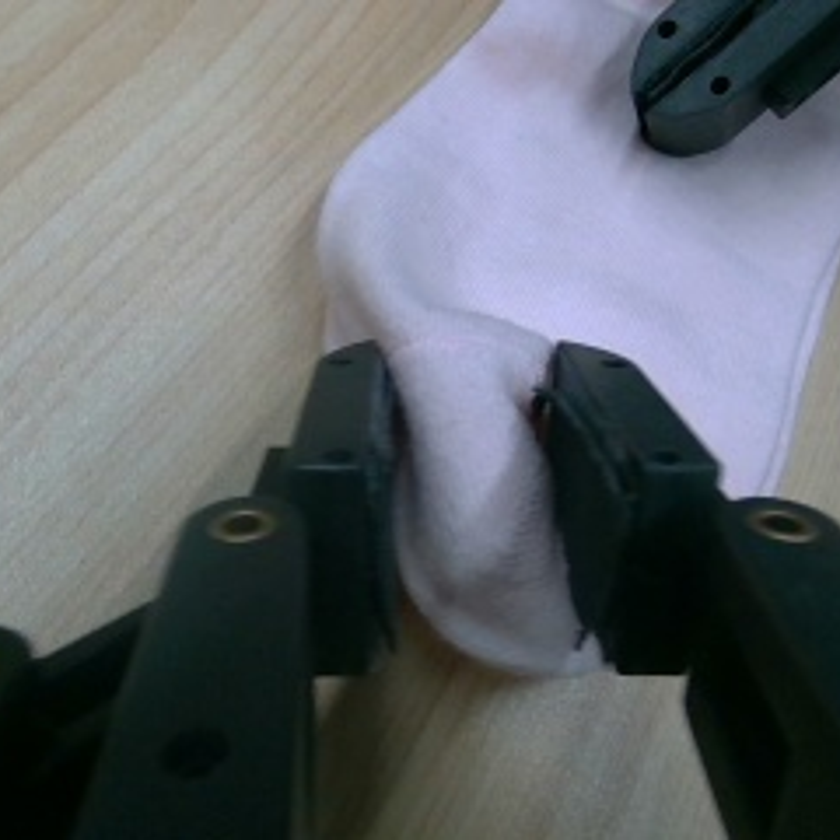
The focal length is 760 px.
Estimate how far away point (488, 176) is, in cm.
12.5
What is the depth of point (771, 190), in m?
0.143
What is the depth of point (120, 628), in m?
0.067
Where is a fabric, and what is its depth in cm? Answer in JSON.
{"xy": [523, 236], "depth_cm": 12.1}
